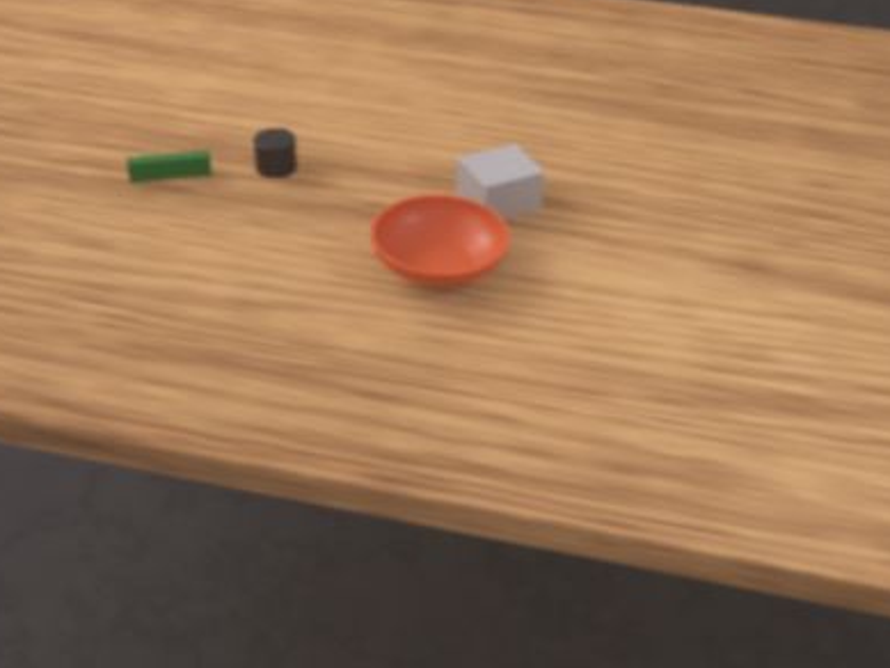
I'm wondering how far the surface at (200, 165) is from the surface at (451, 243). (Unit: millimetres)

259 millimetres

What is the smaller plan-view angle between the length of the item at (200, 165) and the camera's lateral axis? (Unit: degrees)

14°

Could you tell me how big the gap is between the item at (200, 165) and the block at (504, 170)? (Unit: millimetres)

234 millimetres

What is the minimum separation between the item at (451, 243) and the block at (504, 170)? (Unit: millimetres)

15 millimetres

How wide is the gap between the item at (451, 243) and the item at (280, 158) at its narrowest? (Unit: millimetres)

135 millimetres

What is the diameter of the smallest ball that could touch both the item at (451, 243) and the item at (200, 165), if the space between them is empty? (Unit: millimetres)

193 millimetres

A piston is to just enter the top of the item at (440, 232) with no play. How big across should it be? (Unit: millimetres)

112 millimetres

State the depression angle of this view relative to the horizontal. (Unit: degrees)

40°

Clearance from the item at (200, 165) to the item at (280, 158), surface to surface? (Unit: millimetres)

41 millimetres

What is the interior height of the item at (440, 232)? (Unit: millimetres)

30 millimetres

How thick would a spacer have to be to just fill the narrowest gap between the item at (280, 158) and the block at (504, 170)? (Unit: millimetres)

157 millimetres

